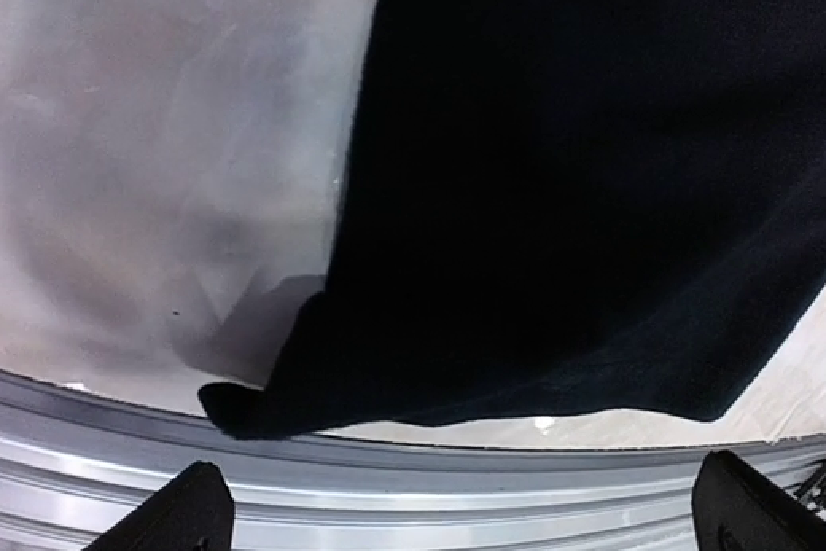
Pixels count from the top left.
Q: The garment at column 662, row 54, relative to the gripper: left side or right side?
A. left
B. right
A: B
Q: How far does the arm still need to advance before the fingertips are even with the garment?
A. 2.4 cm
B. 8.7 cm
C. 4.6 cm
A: C
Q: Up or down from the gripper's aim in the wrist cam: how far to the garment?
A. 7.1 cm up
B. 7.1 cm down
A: A
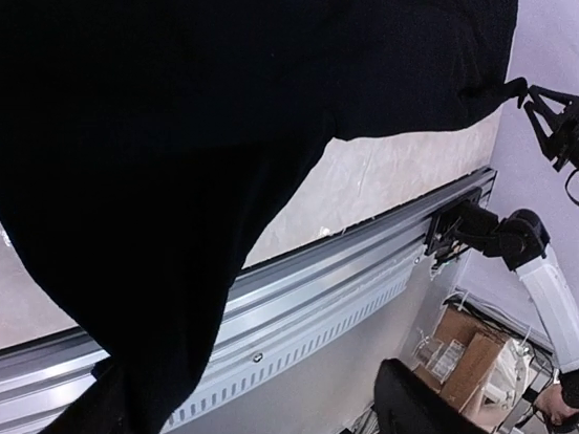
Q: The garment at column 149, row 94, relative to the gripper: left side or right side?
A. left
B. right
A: A
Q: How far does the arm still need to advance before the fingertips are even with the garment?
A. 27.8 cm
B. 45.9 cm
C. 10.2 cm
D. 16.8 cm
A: C
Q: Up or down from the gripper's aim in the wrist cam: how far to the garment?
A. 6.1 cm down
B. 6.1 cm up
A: B
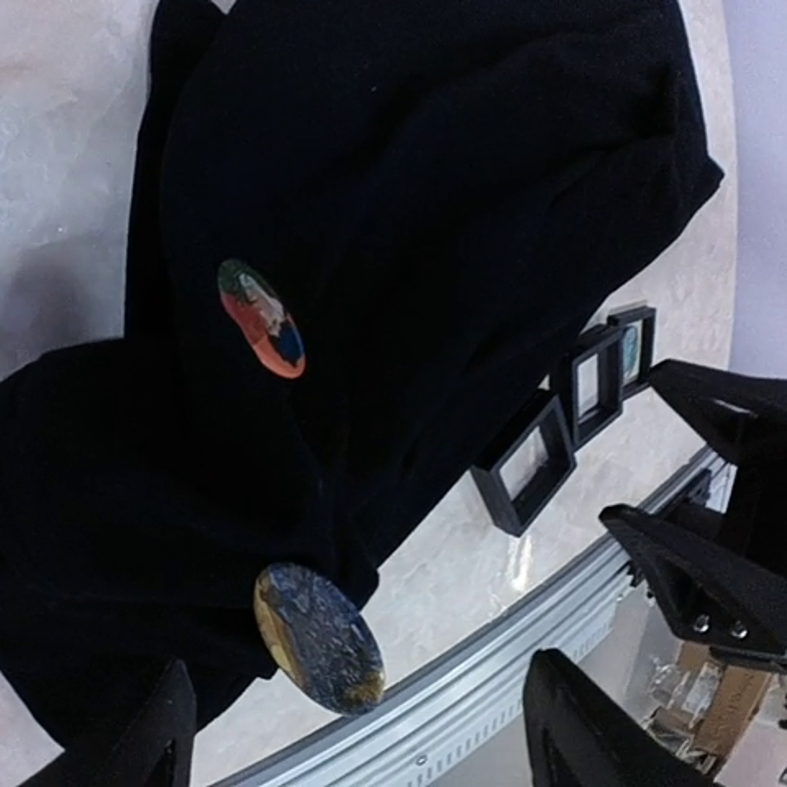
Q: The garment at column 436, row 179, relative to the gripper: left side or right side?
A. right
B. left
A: A
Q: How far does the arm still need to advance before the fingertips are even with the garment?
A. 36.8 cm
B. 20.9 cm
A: B
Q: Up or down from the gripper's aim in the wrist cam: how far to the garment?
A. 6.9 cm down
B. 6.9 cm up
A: B
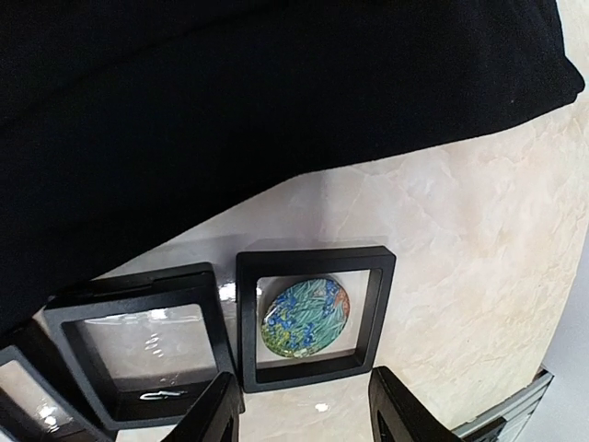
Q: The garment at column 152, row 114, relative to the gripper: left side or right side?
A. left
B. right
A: A
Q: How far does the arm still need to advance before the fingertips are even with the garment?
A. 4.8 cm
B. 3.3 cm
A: B
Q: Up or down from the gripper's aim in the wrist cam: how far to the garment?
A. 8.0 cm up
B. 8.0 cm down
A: A
